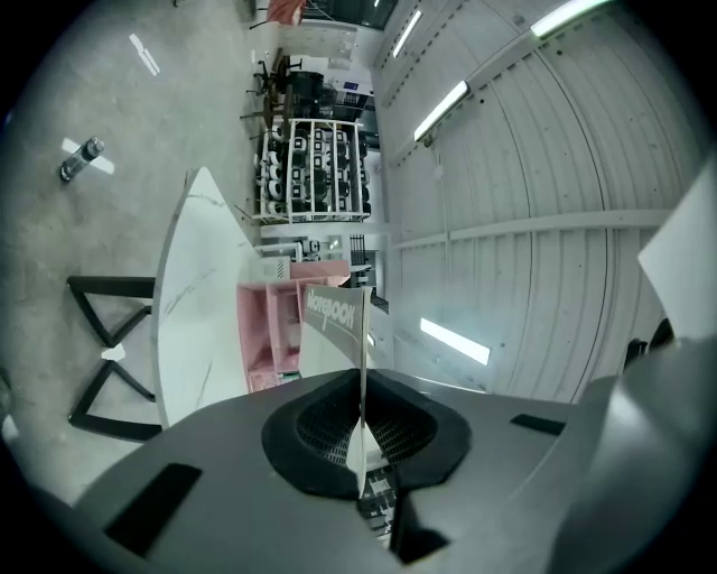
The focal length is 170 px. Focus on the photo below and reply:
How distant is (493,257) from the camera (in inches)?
66.00

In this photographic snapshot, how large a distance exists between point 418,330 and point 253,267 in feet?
11.044

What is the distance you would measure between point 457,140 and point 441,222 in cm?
126.3

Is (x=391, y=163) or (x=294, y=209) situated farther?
(x=391, y=163)

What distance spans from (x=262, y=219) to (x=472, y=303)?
352.6 cm

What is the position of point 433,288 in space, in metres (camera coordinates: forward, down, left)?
(2.811, 0.042, -1.282)

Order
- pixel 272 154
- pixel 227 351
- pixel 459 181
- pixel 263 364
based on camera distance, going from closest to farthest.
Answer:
pixel 227 351 → pixel 263 364 → pixel 459 181 → pixel 272 154

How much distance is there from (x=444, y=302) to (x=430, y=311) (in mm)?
396

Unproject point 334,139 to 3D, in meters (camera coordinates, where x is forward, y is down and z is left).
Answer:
(2.739, -2.935, 0.499)

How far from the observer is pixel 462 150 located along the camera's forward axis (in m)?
1.753

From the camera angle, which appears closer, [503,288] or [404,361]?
[503,288]

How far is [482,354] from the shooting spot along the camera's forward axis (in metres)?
1.459

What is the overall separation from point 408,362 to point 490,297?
2.528 m

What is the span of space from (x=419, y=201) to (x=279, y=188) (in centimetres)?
256.3

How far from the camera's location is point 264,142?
225.5 centimetres

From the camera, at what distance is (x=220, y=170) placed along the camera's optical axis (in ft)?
4.303

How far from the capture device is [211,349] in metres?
0.238

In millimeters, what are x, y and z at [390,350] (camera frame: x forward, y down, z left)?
(4175, 1657, -800)

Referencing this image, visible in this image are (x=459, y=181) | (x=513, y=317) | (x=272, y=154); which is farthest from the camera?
(x=272, y=154)

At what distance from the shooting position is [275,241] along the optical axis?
10.584 ft

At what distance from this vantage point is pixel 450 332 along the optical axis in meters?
1.900

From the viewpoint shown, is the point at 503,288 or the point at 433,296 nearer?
the point at 503,288

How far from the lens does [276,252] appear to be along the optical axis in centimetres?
293.5
